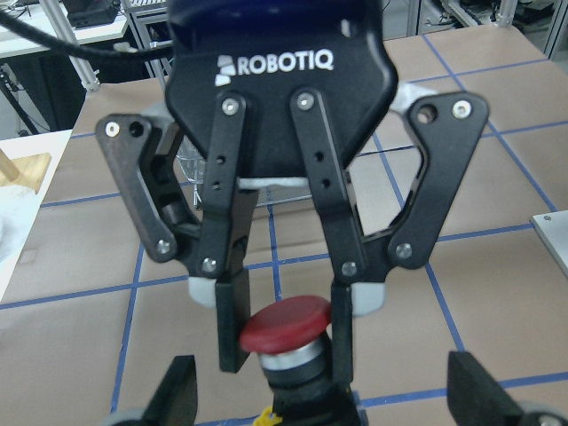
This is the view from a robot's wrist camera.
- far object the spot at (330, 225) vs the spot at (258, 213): spot at (258, 213)
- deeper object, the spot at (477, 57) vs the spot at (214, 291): spot at (477, 57)
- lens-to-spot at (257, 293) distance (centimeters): 55.5
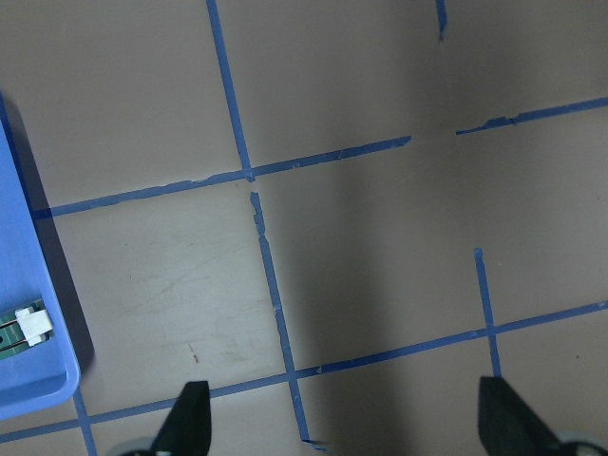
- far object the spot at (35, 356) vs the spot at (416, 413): spot at (416, 413)
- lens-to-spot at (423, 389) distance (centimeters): 54.5
